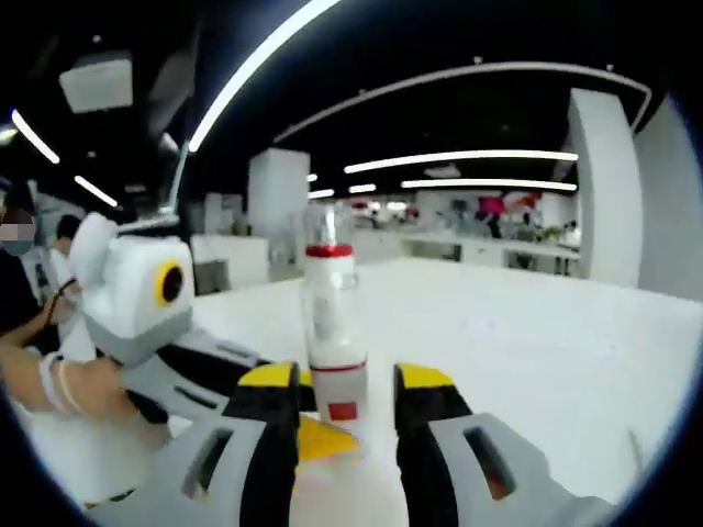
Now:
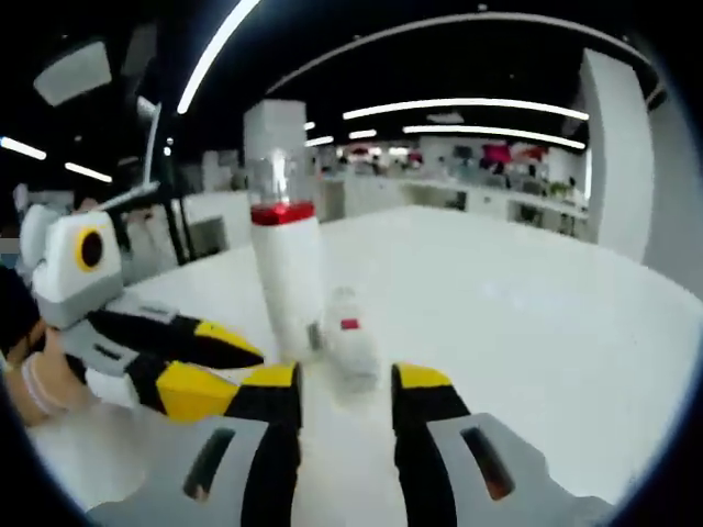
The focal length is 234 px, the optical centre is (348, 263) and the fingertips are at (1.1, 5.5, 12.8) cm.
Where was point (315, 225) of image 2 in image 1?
[353, 264]
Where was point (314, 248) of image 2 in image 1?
[347, 289]
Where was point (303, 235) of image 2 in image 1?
[342, 277]
